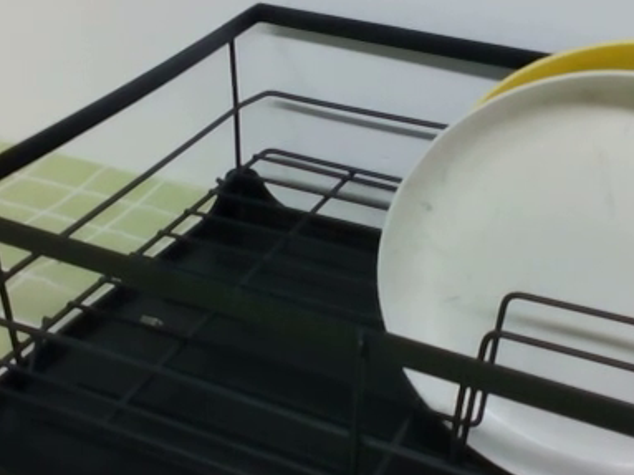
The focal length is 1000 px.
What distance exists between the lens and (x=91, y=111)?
44.0 centimetres

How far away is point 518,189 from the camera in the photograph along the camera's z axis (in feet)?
1.280

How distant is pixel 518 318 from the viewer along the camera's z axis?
407 millimetres

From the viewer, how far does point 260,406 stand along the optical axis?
44.9 centimetres

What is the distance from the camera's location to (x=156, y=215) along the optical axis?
2.087 ft

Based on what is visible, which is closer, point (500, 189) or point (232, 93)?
point (500, 189)

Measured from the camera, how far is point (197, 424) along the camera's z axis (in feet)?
1.497

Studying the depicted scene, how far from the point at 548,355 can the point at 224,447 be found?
5.81 inches

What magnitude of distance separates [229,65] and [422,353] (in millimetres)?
352

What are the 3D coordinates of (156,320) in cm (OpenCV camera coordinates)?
(-8.4, 4.3, 52.1)

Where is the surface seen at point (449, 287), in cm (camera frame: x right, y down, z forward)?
(5.4, 2.0, 41.0)

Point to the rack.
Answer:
(105, 123)

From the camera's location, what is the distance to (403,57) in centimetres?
56.5

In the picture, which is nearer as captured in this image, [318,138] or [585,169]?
[585,169]

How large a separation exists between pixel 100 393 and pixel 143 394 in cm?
2.0

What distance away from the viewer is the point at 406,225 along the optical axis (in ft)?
1.324

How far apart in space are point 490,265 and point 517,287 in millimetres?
14

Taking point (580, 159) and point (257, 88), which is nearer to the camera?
point (580, 159)
